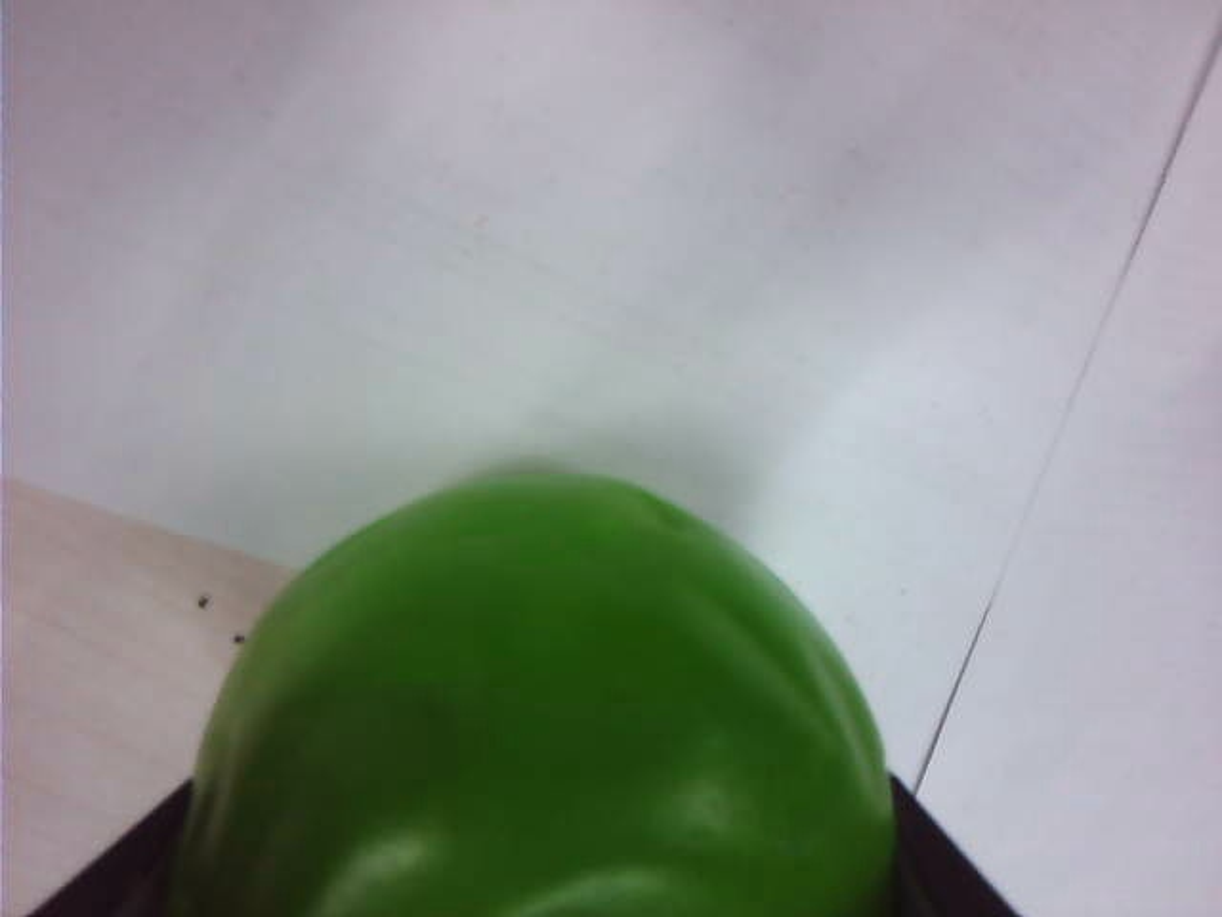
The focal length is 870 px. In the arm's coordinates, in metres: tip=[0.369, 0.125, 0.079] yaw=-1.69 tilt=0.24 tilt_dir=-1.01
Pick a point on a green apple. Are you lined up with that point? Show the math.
Green apple: at (537, 717)
Going straight down, the gripper lands at: (518, 586)
Gap right in the image ≈ -0.002 m
Gap up in the image ≈ 0.021 m (measured parallel to the ground, though from here the point appears below the landing spot)
Image right, in the arm's axes = (cos(yaw), sin(yaw)) = (cos(-1.69), sin(-1.69)) = (-0.119, -0.993)
Image up, in the arm's axes = (-sin(yaw), cos(yaw)) = (0.993, -0.119)
Move = gap right × image right + gap up × image up = -0.002 × (-0.119, -0.993) + 0.021 × (0.993, -0.119) = (0.021, -0.001) m
Goal = tip + move = (0.369, 0.125) + (0.021, -0.001) = (0.390, 0.124) m
Distance to move = √(0.021² + (-0.001)²) = 0.021 m
Lined up (within 0.02 m)? 0.021 ≥ 0.02, so no
